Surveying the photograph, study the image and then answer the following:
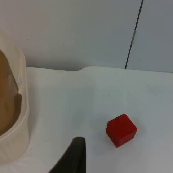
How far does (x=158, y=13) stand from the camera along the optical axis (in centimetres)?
53.4

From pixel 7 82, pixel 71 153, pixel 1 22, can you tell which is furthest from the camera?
pixel 1 22

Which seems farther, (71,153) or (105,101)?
(105,101)

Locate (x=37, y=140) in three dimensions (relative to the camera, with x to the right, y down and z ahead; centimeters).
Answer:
(-11.5, 12.9, 52.7)

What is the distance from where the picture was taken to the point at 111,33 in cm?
59.6

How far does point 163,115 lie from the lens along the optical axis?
58.5cm

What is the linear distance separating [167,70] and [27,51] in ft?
1.429

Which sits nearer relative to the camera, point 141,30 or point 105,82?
point 141,30

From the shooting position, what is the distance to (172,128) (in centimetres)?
56.0

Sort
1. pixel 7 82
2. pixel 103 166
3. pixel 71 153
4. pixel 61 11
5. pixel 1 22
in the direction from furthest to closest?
pixel 1 22
pixel 61 11
pixel 103 166
pixel 7 82
pixel 71 153

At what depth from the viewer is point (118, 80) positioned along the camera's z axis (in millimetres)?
668

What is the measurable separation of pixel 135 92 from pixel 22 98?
1.103ft

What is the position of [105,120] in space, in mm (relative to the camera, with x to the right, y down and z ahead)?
(48, 88, 570)

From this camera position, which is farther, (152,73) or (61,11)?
(152,73)

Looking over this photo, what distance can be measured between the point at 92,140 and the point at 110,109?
0.105m

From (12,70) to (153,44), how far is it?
0.388 meters

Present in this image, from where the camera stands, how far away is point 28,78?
66.1 cm

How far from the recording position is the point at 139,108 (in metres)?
0.600

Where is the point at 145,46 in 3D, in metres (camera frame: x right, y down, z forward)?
(0.165, -0.114, 0.620)

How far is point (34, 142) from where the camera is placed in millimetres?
522

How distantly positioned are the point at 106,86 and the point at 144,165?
250 millimetres

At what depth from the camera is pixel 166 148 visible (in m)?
0.521

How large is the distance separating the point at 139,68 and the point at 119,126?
0.861 feet
